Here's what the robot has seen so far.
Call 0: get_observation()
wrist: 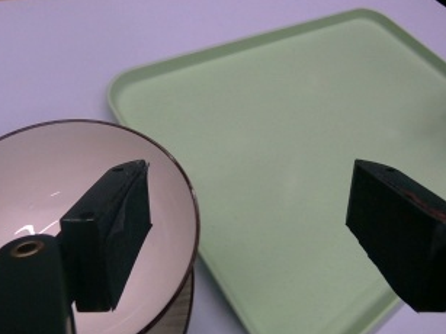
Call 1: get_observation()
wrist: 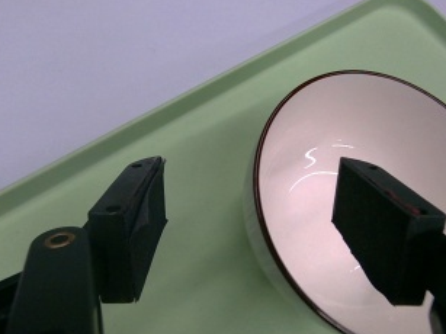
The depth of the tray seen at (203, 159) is 18.6cm.
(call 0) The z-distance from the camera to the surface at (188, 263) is 14.1cm.
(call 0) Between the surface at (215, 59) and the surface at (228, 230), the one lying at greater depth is the surface at (215, 59).
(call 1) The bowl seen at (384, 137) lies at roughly 17.0cm from the camera.
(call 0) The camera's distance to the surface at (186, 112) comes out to 27.5cm.
